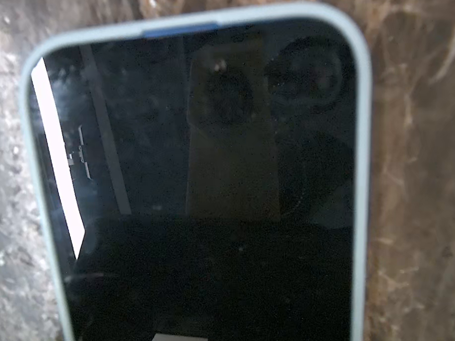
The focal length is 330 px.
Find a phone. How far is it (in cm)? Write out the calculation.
Pixel: (202, 201)
Edges: (47, 247), (366, 243)
Size in the image = √((366 − 47)² + (247 − 243)²) = 319 px
Real size ≈ 8.4 cm
Distance from the camera = focal length × real size / size in the image = 330 × 8.4 / 319 = 8.7 cm
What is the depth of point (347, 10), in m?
0.07
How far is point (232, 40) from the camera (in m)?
0.07
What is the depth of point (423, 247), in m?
0.09
